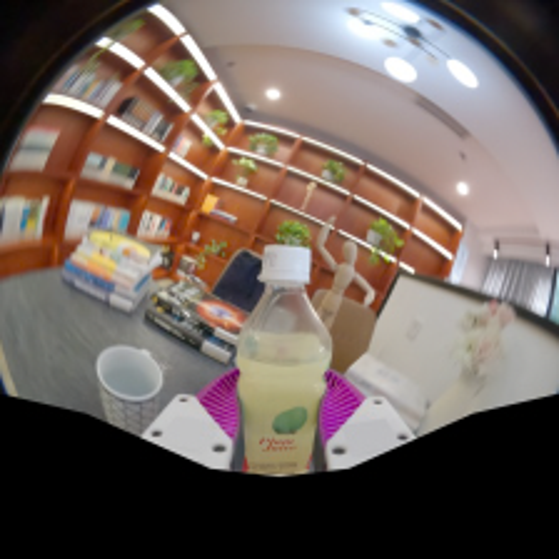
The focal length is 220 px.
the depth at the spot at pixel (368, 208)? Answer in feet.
The spot at pixel (368, 208) sits about 7.5 ft away.
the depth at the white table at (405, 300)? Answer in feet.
The white table at (405, 300) sits about 3.5 ft away.
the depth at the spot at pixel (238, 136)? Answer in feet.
The spot at pixel (238, 136) sits about 7.3 ft away.
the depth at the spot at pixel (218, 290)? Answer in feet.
The spot at pixel (218, 290) sits about 3.5 ft away.
